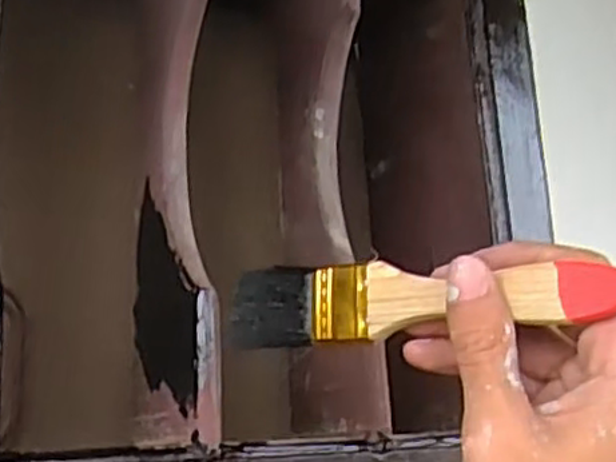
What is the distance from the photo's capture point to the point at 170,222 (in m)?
0.441

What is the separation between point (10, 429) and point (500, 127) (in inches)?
13.58

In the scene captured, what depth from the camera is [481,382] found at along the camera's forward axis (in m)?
0.284

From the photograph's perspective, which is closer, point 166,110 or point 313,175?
point 166,110

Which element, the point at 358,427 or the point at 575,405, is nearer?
the point at 575,405

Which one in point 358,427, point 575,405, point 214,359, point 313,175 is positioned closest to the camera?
point 575,405

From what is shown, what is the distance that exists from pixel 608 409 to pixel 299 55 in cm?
32.3

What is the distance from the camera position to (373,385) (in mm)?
452

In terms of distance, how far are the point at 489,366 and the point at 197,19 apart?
263 millimetres

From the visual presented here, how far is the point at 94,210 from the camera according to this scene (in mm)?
494

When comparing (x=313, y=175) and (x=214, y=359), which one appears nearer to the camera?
(x=214, y=359)

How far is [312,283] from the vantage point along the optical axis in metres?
0.351

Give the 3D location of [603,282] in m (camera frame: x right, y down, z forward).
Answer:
(0.096, 0.017, 0.282)

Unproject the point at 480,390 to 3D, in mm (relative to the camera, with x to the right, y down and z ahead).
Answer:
(56, 52, 283)

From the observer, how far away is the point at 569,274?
28.7 cm

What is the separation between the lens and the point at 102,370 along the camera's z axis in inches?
19.39

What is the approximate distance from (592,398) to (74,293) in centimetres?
30.9

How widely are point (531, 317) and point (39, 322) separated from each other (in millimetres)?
293

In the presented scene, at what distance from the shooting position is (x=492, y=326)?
0.952 ft

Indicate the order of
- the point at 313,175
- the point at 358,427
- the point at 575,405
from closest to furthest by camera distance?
the point at 575,405
the point at 358,427
the point at 313,175

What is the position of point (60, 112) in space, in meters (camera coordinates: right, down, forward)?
(-0.143, -0.068, 0.502)

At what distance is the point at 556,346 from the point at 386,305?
0.065 metres

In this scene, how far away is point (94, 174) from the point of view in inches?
19.55
